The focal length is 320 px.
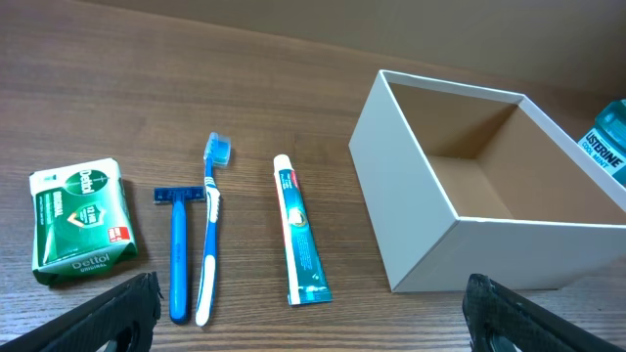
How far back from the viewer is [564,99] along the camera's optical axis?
2.217 ft

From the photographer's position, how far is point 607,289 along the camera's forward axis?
319 mm

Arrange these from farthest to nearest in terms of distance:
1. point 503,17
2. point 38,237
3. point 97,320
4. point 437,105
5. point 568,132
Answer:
point 503,17
point 568,132
point 437,105
point 38,237
point 97,320

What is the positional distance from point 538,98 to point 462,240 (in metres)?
0.60

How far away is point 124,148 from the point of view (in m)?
0.30

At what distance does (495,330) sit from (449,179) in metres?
0.33

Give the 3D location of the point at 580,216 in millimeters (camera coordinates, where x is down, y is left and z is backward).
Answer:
(37, -246, -290)

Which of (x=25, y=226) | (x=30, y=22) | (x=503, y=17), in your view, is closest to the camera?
(x=25, y=226)

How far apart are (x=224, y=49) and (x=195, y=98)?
0.15 meters

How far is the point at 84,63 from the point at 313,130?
0.959ft

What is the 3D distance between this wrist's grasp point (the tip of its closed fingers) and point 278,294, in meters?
0.15

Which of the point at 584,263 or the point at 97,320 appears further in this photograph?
the point at 584,263

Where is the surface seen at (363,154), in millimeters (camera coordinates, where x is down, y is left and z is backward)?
(-25, -53, -341)

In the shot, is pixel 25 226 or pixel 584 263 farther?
pixel 584 263

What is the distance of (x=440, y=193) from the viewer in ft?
0.69

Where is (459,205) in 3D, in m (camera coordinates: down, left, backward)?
(0.033, -0.163, -0.356)

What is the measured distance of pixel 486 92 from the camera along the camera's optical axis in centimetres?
35.0

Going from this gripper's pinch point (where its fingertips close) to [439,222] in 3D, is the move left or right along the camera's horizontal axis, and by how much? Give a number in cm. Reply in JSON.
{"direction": "right", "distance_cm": 8.4}

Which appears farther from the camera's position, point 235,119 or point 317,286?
point 235,119

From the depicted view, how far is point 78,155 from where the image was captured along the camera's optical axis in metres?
0.29

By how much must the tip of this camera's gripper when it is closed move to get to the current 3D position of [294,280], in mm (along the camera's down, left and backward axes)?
(44, 14, -144)

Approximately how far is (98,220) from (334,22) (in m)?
0.50

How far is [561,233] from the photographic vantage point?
0.713 ft

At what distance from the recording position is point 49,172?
0.774 feet

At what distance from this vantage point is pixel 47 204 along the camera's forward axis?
0.22m

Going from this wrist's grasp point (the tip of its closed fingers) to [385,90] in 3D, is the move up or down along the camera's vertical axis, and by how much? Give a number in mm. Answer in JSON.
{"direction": "up", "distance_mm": 115}

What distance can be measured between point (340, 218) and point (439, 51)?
0.49 m
